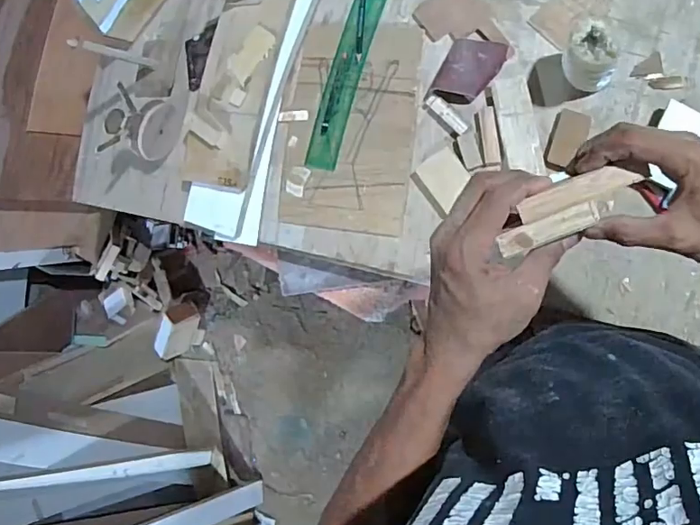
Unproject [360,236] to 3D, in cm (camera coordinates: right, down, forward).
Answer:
(1.3, -3.4, 73.8)

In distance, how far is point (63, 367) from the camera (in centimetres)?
154.7

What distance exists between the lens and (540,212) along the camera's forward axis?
0.350m

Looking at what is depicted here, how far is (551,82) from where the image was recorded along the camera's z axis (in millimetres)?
639

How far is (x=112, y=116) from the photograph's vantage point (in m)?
0.726

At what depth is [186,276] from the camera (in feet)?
5.706

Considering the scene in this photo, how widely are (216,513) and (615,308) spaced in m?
1.536

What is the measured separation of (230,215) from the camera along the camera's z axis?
778mm

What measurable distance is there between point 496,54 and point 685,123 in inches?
9.68

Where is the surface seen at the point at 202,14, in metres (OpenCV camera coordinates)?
(-0.265, -0.398, 0.825)

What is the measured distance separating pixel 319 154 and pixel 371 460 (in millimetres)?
459

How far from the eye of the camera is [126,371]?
1.666 meters

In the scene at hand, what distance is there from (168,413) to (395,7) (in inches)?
59.15

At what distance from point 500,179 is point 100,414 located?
1.663 m

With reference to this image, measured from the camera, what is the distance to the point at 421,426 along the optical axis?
37.7 cm

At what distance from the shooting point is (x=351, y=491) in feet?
1.298

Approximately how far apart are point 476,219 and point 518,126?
0.345 m

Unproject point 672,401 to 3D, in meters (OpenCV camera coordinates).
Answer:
(0.198, 0.086, 0.296)
